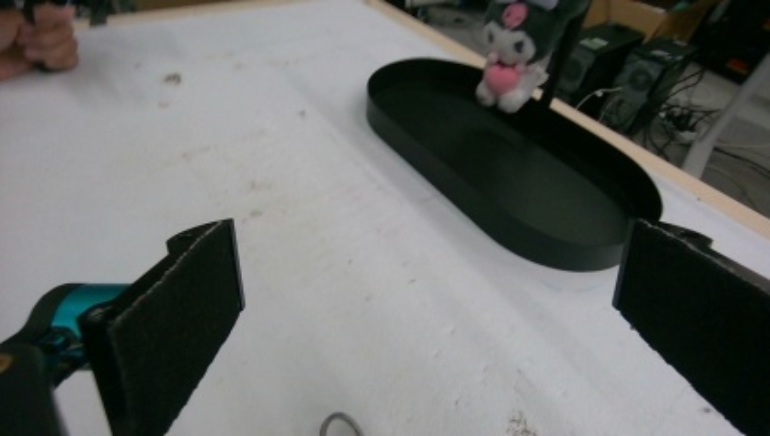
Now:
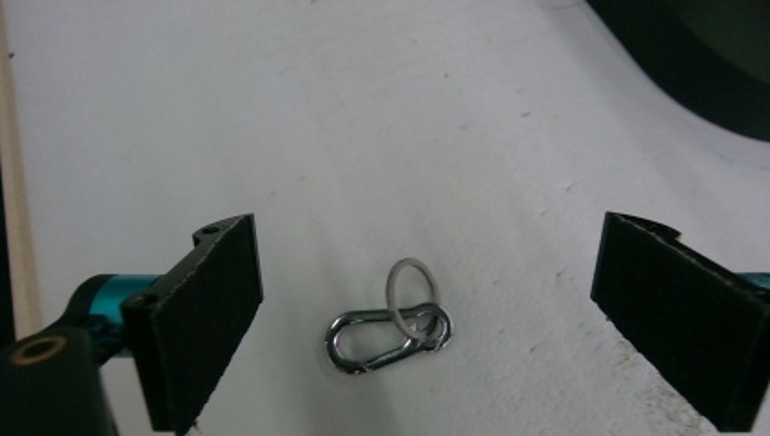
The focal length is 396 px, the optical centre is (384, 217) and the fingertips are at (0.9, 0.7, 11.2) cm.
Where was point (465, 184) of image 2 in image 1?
[374, 342]
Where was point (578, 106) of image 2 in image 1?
[448, 268]
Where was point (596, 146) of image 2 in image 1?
[466, 295]
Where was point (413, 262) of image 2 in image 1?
[341, 416]
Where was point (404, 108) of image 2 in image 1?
[320, 291]
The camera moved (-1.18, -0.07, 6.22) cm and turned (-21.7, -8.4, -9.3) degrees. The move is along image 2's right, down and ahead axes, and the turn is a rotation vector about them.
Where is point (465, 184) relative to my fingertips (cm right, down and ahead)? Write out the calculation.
In image 1: (374, 342)
Lens distortion: small
Corrected for the turn = (374, 342) rotated by (21.7, 8.4, 9.3) degrees = (425, 190)
Disparity in x = 425 - 465 = -40 px
Pixels from centre = 425 - 384 = 41 px
Depth = (focal length * move right - pixels from centre * move ahead) / disparity = (396 * (-1.18) - 41 * 6.22) / (-40) = (-467.28 - 255.02) / (-40) = -722.3 / (-40) = 18.1 cm
Right of the camera = (x - centre x) * depth / focal length = (465 - 384) * 18.1 / 396 = 3.7 cm
Down from the camera = (y - centre y) * depth / focal length = (184 - 217) * 18.1 / 396 = -1.5 cm
Offset = (right, down, depth) - fingertips = (3.7, -1.5, 18.1) - (0.9, 0.7, 11.2) = (2.8, -2.2, 6.9) cm
Between the fingers? no
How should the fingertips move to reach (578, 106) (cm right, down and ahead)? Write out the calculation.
In image 1: (448, 268)
Lens distortion: small
Corrected for the turn = (448, 268) rotated by (21.7, 8.4, 9.3) degrees = (515, 131)
Disparity in x = 515 - 578 = -63 px
Pixels from centre = 515 - 384 = 131 px
Depth = (focal length * move right - pixels from centre * move ahead) / disparity = (396 * (-1.18) - 131 * 6.22) / (-63) = (-467.28 - 814.82) / (-63) = -1282.1 / (-63) = 20.4 cm
Right of the camera = (x - centre x) * depth / focal length = (578 - 384) * 20.4 / 396 = 10.0 cm
Down from the camera = (y - centre y) * depth / focal length = (106 - 217) * 20.4 / 396 = -5.7 cm
Offset = (right, down, depth) - fingertips = (10.0, -5.7, 20.4) - (0.9, 0.7, 11.2) = (9.1, -6.4, 9.2) cm
Between the fingers? no
